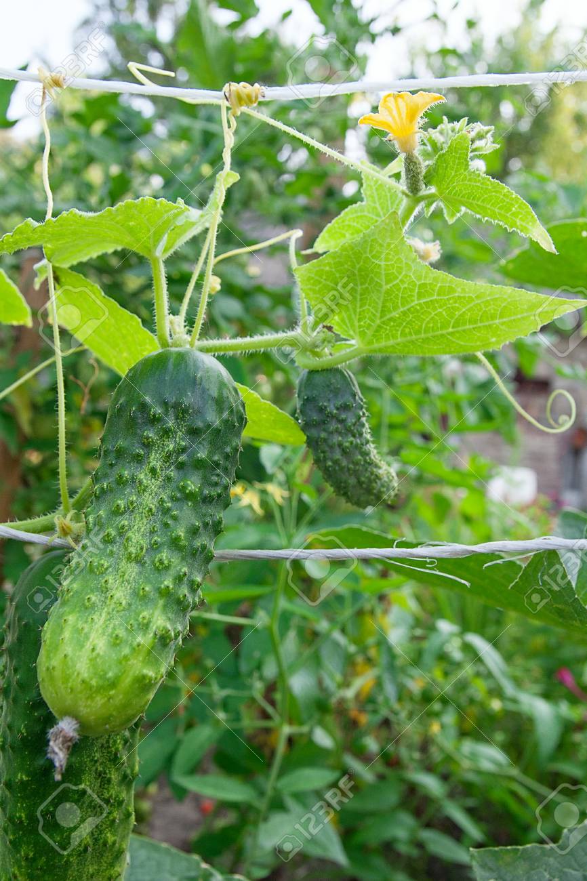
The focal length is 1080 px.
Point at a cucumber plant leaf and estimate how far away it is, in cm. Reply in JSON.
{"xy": [415, 300], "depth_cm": 33.7}
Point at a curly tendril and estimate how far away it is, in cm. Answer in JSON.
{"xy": [554, 423], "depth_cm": 40.0}
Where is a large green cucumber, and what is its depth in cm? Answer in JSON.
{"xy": [144, 538], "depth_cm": 29.7}
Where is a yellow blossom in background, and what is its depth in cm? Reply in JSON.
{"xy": [402, 116], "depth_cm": 31.8}
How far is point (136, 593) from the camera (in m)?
0.289
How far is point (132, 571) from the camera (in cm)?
29.2
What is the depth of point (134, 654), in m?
0.279
